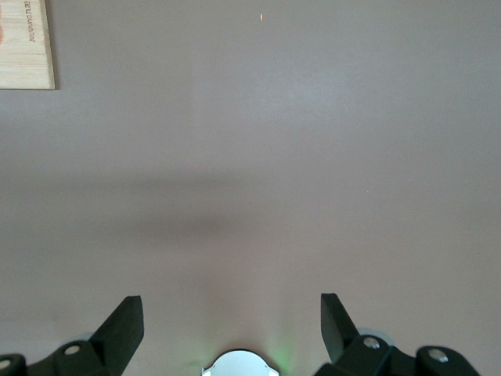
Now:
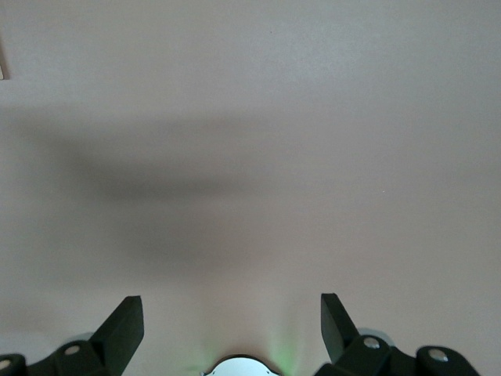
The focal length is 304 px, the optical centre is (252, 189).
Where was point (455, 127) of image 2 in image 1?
[422, 136]
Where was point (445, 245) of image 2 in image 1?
[422, 240]
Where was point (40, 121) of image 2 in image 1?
[77, 125]
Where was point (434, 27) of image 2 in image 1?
[399, 57]
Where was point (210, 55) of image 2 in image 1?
[223, 74]
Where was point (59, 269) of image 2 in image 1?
[76, 260]
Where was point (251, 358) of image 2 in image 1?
[250, 351]
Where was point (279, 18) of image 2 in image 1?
[279, 47]
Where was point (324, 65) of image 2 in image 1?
[314, 84]
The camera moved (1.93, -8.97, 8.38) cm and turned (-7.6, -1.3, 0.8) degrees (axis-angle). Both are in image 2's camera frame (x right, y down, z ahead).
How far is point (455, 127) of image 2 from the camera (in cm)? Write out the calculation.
In image 1: (422, 136)
Lens distortion: small
Without the rotation = (422, 136) rotated by (7.6, 1.3, -0.8) degrees = (436, 90)
Disparity in y = 90 - 127 = -37 px
Pixels from centre = 90 - 189 = -99 px
Depth = (focal length × move down - pixels from centre × move ahead) / disparity = (304 × (-8.97) - (-99) × 8.38) / (-37) = (-2726.88 - (-829.62)) / (-37) = -1897.26 / (-37) = 51.3 cm
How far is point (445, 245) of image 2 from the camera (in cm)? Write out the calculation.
In image 1: (422, 240)
Lens distortion: small
Without the rotation = (422, 240) rotated by (7.6, 1.3, -0.8) degrees = (429, 197)
Disparity in y = 197 - 245 = -48 px
Pixels from centre = 197 - 189 = 8 px
Depth = (focal length × move down - pixels from centre × move ahead) / disparity = (304 × (-8.97) - 8 × 8.38) / (-48) = (-2726.88 - 67.04) / (-48) = -2793.92 / (-48) = 58.2 cm
